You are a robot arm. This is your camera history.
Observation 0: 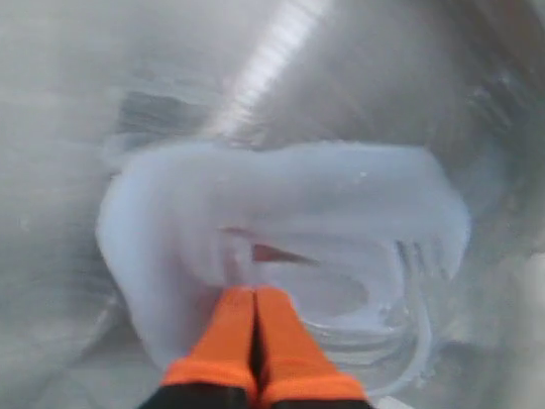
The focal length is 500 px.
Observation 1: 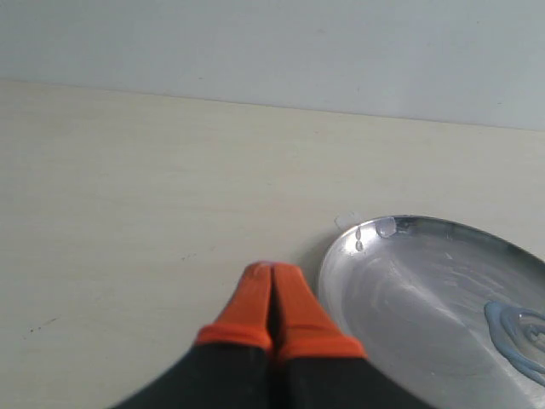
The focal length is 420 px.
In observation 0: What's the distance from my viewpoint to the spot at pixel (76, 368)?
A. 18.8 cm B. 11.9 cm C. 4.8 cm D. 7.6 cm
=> B
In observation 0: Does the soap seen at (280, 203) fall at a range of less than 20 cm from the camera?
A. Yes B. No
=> A
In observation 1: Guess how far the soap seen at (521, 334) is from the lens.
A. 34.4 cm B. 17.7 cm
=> A
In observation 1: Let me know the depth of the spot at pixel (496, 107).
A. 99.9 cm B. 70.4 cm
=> B
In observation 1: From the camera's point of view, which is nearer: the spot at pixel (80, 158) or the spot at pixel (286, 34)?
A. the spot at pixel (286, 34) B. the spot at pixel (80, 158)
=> B
